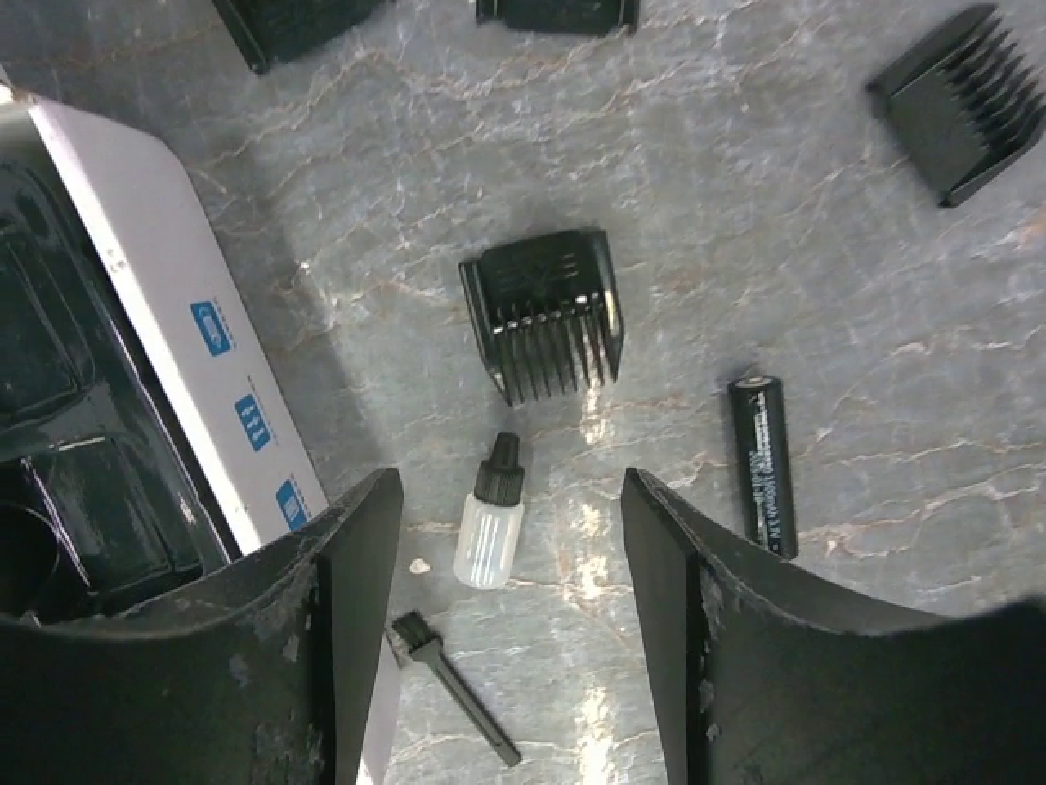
Measured against the battery, does the black comb guard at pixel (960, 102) sit left or right in the frame? right
Determine whether the battery is down or up from the white black-capped bottle in the image. up
From the camera's view, to reach the battery, which way must the white black-capped bottle travel horizontally? right
Is the width of the white black-capped bottle shorter than 4 centimetres? yes
Which way does the battery have to go in the picture to reach the black comb guard? Up or down? up
